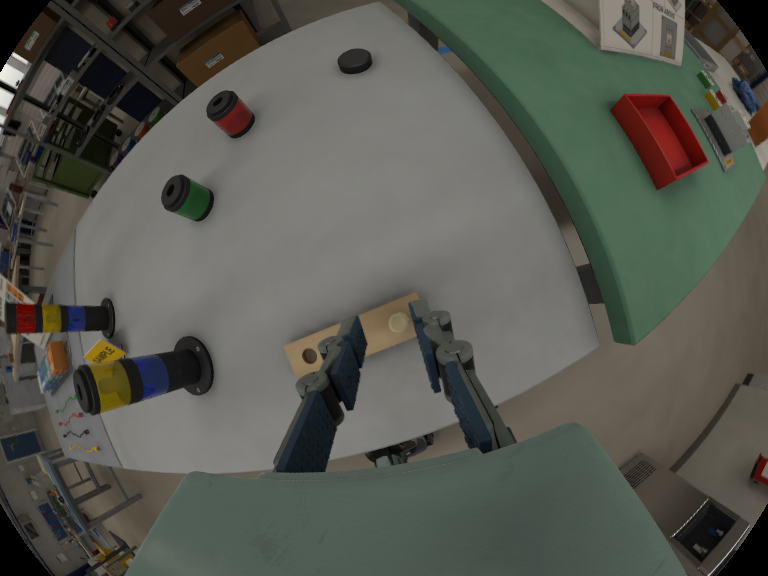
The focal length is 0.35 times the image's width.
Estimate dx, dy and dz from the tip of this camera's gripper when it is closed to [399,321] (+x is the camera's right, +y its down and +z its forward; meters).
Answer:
(0.011, -0.003, 0.052)

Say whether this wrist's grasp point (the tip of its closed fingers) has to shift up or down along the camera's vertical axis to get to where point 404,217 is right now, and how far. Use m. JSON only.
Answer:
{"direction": "up", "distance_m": 0.105}

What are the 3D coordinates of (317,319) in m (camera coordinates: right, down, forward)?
(-0.071, 0.033, 0.275)

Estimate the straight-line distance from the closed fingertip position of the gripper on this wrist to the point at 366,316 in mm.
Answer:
90

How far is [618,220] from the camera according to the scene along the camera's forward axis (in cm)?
19.5

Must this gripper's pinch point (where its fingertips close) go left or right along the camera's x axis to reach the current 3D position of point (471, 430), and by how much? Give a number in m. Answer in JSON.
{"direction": "right", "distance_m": 0.023}

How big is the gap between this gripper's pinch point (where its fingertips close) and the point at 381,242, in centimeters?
13.1

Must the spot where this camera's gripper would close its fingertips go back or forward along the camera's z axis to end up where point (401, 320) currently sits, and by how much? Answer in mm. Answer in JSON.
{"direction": "forward", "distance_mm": 52}

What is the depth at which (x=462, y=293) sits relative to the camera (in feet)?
0.85

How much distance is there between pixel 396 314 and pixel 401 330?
1.4 centimetres

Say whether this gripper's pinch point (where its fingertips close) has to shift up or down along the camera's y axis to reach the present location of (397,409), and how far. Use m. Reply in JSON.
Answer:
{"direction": "down", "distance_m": 0.097}

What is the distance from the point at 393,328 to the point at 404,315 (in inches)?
0.57

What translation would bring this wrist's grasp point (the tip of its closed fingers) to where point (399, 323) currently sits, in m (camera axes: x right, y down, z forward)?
(0.011, -0.002, 0.052)

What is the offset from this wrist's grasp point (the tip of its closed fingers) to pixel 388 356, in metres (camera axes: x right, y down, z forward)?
(0.002, 0.039, 0.097)

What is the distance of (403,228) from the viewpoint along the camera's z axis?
270 millimetres

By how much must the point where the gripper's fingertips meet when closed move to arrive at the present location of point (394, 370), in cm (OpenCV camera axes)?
(0.9, 5.3, 9.5)

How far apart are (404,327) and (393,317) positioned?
12 millimetres

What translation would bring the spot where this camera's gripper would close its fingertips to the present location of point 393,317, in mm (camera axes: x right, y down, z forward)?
(6, -7, 52)

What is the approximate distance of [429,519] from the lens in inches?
1.12

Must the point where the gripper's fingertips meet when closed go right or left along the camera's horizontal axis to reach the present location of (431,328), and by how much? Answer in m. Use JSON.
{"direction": "right", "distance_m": 0.022}
